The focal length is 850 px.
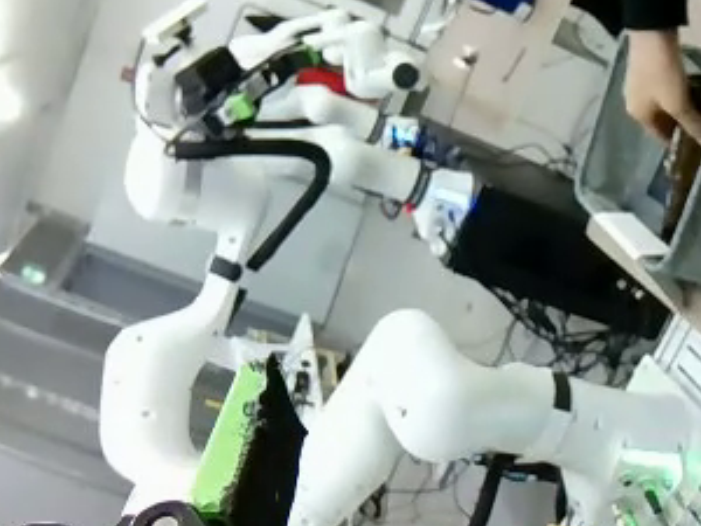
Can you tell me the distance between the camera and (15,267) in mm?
4742

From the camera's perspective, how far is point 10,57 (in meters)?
3.83

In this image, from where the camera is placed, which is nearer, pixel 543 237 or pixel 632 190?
pixel 632 190

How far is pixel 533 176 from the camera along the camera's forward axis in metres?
2.17

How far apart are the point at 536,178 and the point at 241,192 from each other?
4.107 feet

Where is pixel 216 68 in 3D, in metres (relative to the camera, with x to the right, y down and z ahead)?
(-0.150, -0.208, 0.914)

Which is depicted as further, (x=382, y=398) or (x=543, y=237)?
(x=543, y=237)

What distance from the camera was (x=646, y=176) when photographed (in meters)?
1.01

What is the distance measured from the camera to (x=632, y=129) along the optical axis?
1.01 meters

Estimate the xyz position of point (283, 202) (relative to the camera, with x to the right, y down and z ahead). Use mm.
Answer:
(-86, -76, 1089)

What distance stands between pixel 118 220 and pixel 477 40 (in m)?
3.72

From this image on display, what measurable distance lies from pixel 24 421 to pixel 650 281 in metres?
3.42

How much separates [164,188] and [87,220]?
185.28 inches

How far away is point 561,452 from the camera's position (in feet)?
3.21

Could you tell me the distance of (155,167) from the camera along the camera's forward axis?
0.99m

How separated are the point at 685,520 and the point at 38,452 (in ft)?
10.53

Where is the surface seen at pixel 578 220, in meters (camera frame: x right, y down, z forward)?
(0.530, -0.095, 1.947)

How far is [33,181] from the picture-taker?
5.33 meters

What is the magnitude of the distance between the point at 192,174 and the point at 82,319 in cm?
384.2

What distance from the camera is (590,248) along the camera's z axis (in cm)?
196.8
